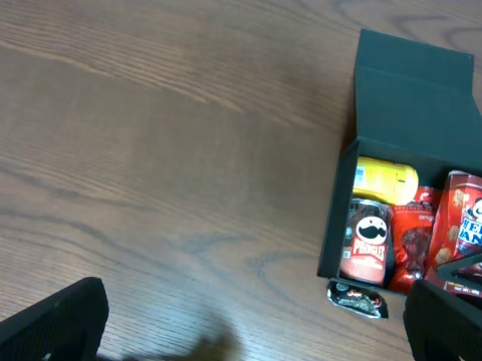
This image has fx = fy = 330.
Compared with the fingertips, the red biscuit pack seen at (468, 215) sits off to the side by 26.1 cm right.
The gripper's remaining advance to be level with the red biscuit pack seen at (468, 215) is 26.3 cm.
